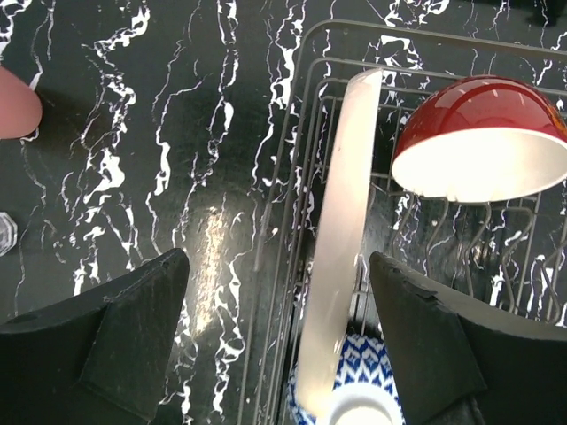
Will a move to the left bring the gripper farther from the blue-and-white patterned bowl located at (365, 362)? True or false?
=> True.
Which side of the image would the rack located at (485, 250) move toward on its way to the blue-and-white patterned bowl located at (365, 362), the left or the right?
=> left
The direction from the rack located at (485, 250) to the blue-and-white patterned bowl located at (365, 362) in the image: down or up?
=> down
